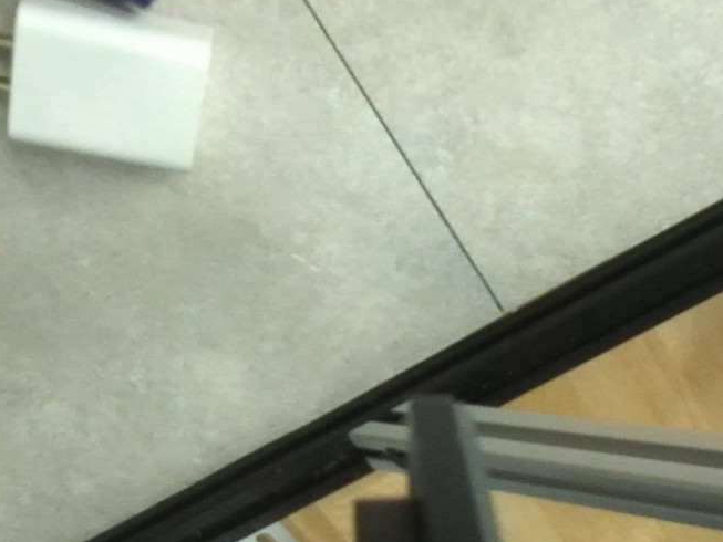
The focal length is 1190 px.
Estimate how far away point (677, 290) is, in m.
0.385
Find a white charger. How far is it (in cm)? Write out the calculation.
Location: (102, 84)
Edges: (70, 150), (95, 9)
Apparent size = √((95 - 70)² + (150 - 9)²) = 143 px
Physical size ≈ 3.9 cm
Distance from the camera = focal length · physical size / apparent size = 1190 · 3.9 / 143 = 32.5 cm
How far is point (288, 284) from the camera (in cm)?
39.3
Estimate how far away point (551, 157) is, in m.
0.374
